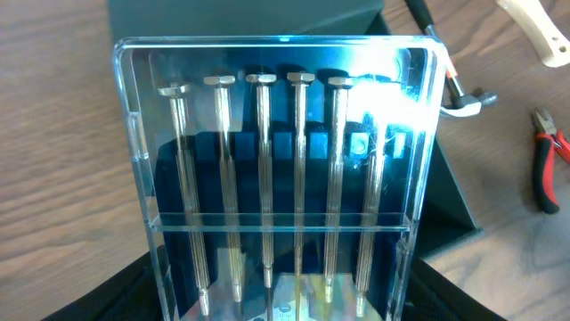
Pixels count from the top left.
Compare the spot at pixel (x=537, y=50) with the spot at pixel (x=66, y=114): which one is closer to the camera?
That's the spot at pixel (x=66, y=114).
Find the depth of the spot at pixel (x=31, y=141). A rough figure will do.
The spot at pixel (x=31, y=141) sits about 26 centimetres away.
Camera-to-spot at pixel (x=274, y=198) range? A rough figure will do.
It's roughly 8 centimetres from the lens.
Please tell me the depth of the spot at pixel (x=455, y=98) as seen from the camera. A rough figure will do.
It's about 29 centimetres away.
